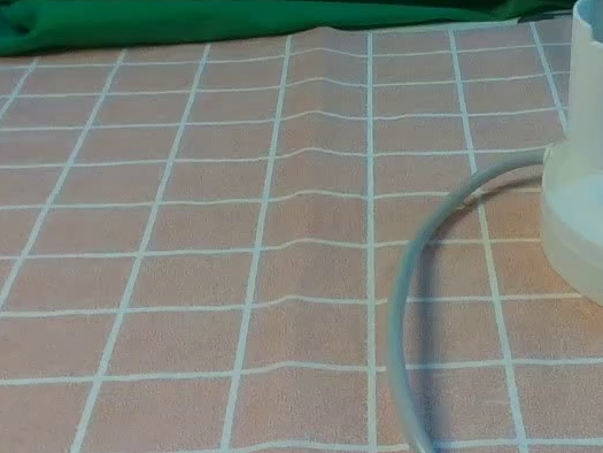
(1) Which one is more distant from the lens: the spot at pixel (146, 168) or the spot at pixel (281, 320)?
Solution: The spot at pixel (146, 168) sits farther back.
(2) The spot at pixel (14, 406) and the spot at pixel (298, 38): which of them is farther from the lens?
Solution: The spot at pixel (298, 38) is the farther one.
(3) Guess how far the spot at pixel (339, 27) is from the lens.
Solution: Roughly 25.1 inches from the viewpoint.
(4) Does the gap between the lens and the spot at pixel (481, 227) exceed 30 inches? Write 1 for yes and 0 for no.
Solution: 0
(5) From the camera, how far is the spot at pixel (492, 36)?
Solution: The depth is 24.1 inches.
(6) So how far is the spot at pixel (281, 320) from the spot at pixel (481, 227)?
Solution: I get 4.0 inches.
